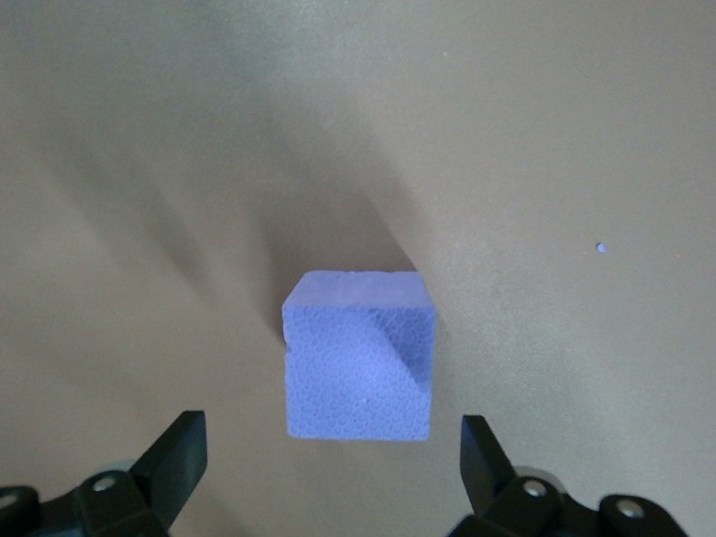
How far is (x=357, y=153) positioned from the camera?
0.209m

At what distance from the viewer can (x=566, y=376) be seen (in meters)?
0.235

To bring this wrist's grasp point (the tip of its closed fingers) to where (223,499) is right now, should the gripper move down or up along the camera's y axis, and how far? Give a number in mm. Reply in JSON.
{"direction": "down", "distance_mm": 75}

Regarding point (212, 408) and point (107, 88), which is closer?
point (107, 88)

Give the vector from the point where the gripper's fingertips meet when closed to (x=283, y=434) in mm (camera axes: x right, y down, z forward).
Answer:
(-35, 31, 85)

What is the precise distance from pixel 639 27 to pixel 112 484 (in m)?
0.260

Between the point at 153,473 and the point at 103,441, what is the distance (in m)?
0.176

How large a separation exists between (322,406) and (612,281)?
0.159 m

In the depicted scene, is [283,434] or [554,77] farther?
[283,434]

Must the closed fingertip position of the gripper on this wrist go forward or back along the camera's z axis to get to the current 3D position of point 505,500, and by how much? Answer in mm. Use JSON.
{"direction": "back", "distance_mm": 64}

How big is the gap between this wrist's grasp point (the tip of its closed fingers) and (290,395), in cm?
2.6

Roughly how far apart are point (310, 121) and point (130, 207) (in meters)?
0.102

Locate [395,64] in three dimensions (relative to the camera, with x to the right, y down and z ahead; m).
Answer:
(0.016, -0.096, 0.199)

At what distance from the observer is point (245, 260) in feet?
0.735

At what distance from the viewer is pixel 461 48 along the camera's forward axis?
0.196 meters

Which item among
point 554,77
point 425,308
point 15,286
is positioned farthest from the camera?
point 15,286

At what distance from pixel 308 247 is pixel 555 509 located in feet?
0.517

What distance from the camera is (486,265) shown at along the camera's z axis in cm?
22.1

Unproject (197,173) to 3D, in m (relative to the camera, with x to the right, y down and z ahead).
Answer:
(-0.081, -0.049, 0.214)

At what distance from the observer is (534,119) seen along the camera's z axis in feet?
0.665

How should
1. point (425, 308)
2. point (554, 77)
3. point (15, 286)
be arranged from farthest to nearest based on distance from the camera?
1. point (15, 286)
2. point (554, 77)
3. point (425, 308)

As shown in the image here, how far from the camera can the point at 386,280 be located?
207mm

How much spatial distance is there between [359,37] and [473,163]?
78mm

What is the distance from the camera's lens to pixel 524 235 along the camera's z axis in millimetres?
217

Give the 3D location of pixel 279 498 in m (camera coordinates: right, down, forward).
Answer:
(-0.050, 0.136, 0.261)

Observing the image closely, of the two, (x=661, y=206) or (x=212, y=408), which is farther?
(x=212, y=408)

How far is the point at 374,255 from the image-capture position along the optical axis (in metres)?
0.221
